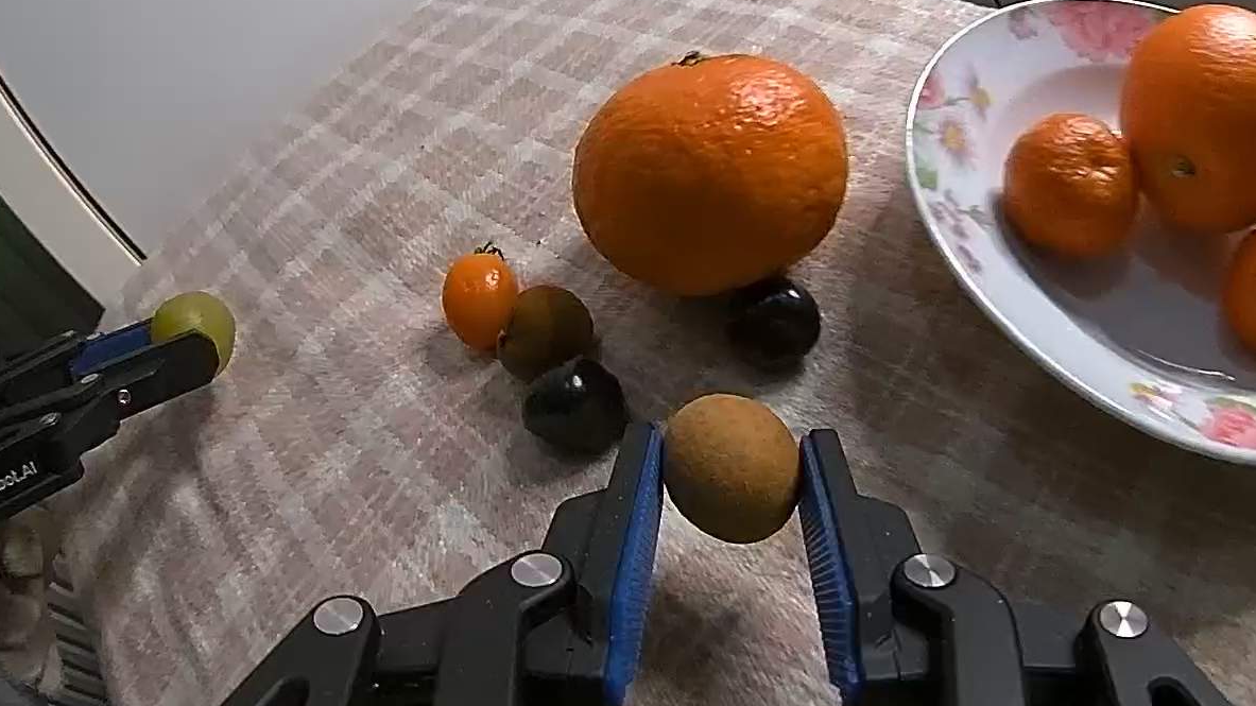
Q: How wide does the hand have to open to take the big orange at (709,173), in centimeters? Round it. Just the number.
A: 7
